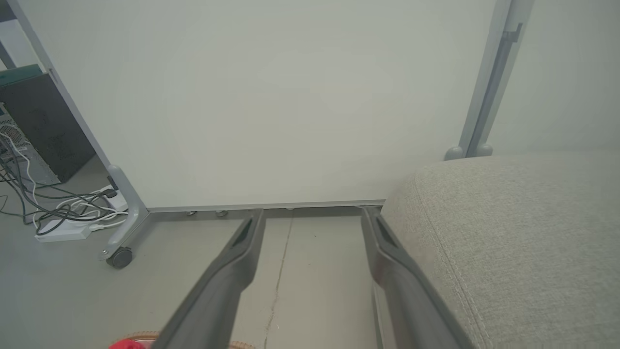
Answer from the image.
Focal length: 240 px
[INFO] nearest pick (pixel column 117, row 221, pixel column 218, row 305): Pixel column 218, row 305.
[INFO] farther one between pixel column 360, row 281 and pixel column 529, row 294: Pixel column 360, row 281.
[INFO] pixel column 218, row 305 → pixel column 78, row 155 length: 178 centimeters.
